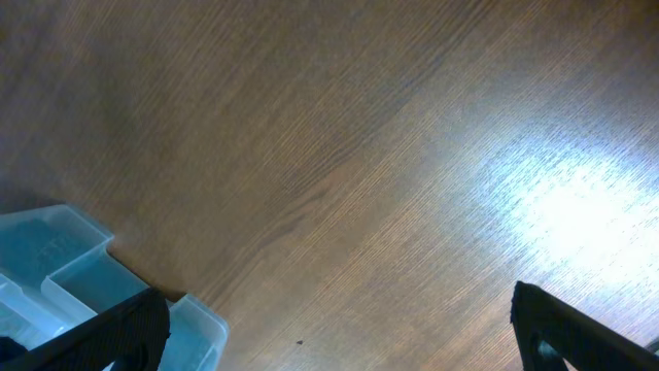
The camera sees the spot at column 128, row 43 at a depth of 328 millimeters.
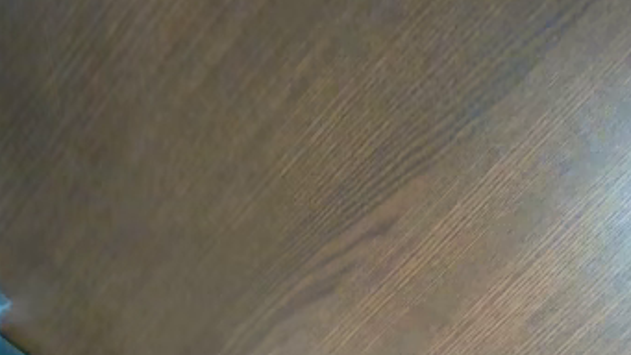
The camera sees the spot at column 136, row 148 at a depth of 364 millimeters.
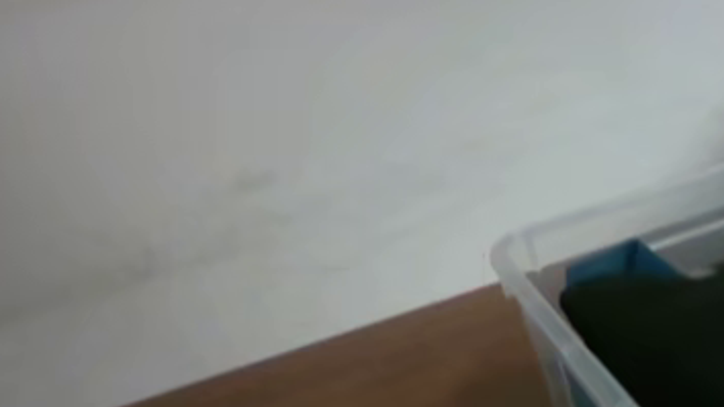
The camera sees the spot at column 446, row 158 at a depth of 619 millimeters.
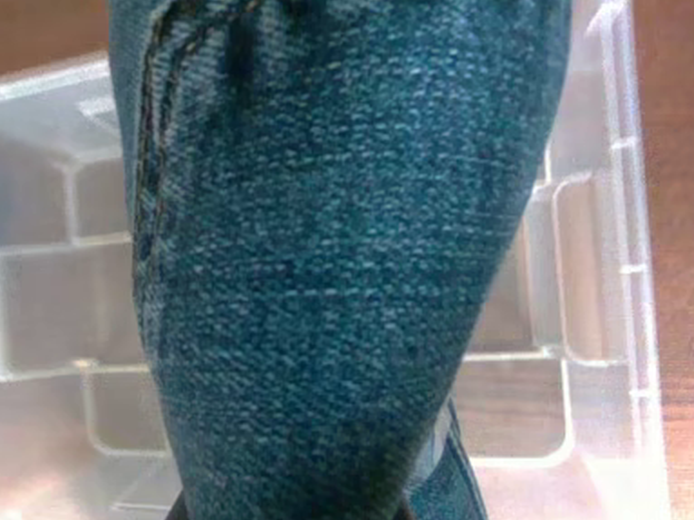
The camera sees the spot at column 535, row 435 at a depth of 394 millimeters.
